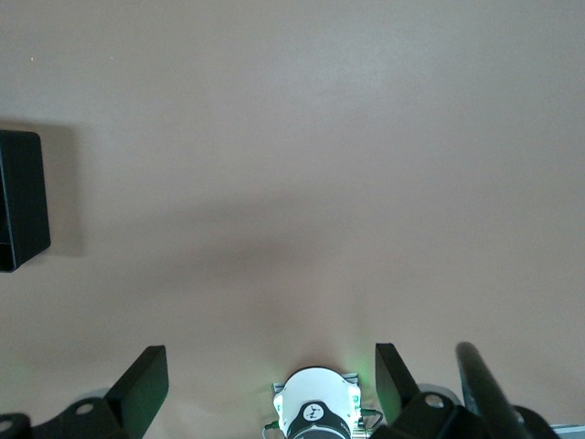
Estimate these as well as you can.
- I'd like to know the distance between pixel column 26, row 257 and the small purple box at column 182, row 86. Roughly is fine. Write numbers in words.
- Not in frame
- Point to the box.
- column 19, row 197
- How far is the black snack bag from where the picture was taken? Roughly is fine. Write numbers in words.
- No black snack bag in view
